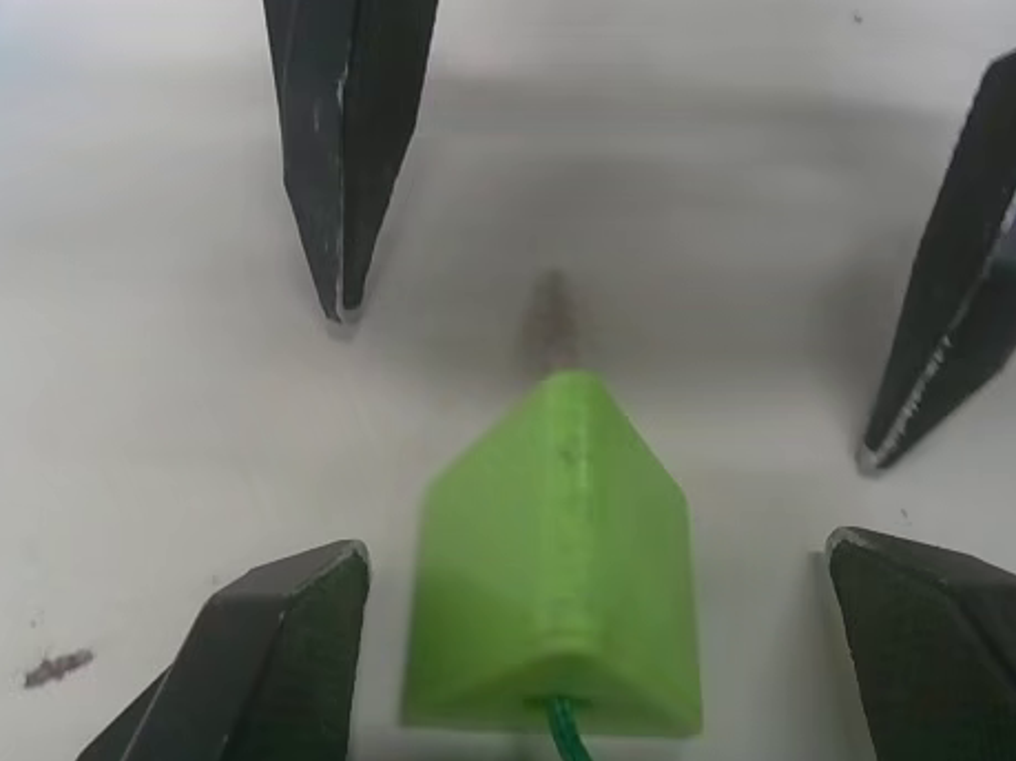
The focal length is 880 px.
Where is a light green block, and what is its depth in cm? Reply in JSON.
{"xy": [558, 600], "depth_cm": 7.6}
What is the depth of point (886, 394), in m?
0.106
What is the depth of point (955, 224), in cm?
9.8
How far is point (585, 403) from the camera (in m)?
0.084
